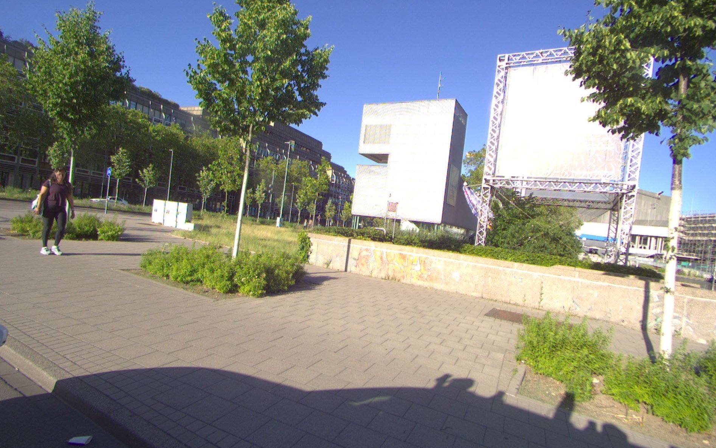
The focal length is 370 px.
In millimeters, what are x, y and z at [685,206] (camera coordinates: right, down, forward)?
(3633, -181, 4147)

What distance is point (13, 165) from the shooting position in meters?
55.9

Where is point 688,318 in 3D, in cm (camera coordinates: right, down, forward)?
(618, 171, 693)

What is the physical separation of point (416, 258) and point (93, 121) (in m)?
10.3

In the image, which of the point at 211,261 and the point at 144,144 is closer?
the point at 211,261

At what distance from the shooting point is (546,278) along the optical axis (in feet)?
26.7

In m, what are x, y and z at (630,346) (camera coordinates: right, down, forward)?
(4.33, 1.87, 5.88)

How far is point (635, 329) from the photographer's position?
717cm

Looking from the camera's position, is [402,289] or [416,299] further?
[402,289]

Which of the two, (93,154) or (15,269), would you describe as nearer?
(15,269)

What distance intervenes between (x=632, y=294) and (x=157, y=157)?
69798 millimetres

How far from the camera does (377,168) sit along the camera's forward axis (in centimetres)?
3737

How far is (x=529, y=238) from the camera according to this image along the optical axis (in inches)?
583

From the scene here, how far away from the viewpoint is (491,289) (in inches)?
342

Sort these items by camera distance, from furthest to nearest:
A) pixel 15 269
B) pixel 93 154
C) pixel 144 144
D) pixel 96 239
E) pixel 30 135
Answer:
pixel 144 144
pixel 93 154
pixel 30 135
pixel 96 239
pixel 15 269

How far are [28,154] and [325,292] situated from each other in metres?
63.5

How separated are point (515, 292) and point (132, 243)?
10.7m

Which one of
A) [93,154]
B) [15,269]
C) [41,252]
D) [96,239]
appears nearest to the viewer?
[15,269]

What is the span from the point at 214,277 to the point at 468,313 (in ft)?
15.0

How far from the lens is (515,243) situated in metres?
14.9

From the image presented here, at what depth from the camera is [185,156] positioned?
7796 centimetres

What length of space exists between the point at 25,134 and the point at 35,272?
60.4 meters

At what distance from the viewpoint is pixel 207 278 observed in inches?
256
